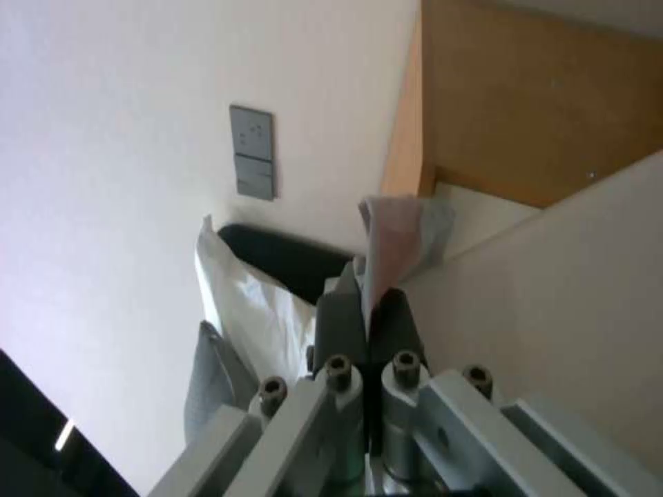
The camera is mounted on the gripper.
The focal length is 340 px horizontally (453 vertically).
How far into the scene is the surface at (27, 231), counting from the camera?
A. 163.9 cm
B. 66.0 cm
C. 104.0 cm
C.
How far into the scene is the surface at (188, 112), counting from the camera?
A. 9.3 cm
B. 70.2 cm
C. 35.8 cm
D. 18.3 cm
B.
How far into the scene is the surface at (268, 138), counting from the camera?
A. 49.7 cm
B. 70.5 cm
B.
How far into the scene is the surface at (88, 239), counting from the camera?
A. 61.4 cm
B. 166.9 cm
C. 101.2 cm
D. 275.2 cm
C.
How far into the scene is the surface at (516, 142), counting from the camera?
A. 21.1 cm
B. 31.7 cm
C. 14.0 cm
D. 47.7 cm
B.
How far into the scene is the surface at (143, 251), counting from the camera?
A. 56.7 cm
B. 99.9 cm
B.
